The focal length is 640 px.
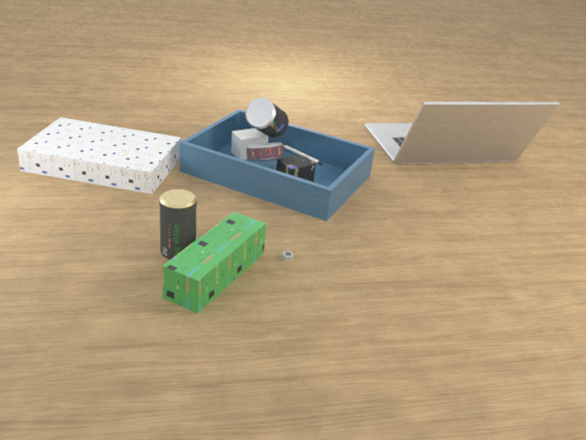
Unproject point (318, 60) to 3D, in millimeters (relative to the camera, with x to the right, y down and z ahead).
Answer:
(91, -575, 2333)

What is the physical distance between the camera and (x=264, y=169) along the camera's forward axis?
1.40 meters

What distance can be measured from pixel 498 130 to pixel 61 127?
1057 mm

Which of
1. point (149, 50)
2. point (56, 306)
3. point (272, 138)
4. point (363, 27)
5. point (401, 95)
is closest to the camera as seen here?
point (56, 306)

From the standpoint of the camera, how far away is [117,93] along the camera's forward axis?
1884 mm

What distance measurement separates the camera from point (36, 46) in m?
2.18

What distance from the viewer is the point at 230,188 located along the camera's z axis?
1.46 meters

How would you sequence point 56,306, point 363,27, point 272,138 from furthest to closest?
point 363,27
point 272,138
point 56,306

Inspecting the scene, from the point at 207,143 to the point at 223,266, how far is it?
528mm

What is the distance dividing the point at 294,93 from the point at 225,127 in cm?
46.6

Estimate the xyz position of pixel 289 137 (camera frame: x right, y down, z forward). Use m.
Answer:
(-0.008, -0.207, 1.628)

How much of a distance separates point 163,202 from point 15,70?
110.8cm

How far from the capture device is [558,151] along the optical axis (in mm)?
1822

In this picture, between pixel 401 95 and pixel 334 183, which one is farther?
pixel 401 95

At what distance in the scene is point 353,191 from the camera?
1493 mm

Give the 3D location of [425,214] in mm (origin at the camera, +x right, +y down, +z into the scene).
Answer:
(298, -13, 1445)

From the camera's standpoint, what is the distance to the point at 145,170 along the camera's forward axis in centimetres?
138.2

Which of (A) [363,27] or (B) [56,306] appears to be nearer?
(B) [56,306]

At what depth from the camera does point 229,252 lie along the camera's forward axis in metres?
1.12

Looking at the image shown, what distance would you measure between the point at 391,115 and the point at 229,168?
2.277 feet

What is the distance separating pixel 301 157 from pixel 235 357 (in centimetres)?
62.8

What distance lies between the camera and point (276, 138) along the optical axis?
1.65 meters

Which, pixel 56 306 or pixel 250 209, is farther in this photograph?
pixel 250 209
